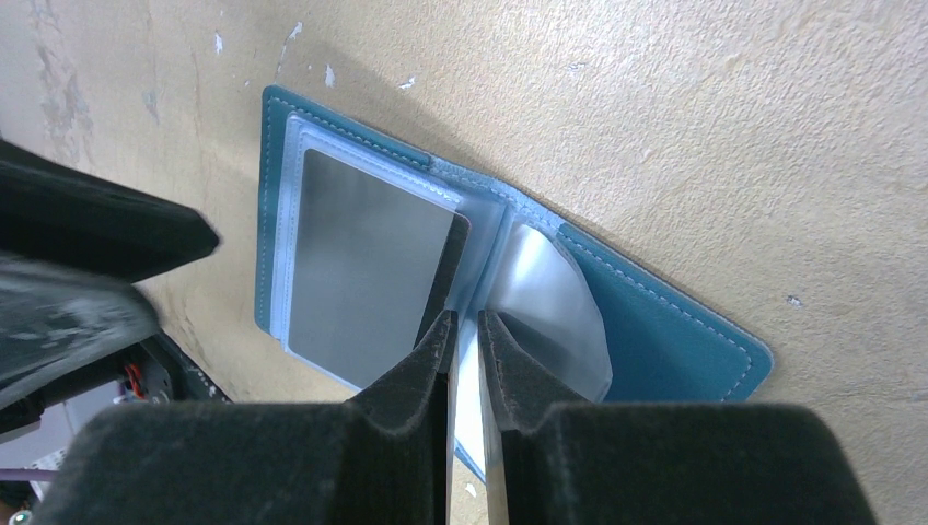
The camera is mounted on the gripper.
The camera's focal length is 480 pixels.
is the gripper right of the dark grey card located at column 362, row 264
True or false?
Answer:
true
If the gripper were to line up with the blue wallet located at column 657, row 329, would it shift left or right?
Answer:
right
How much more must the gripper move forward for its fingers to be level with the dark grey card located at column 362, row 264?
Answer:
approx. 0.019 metres
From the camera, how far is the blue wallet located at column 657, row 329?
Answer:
approx. 0.118 metres
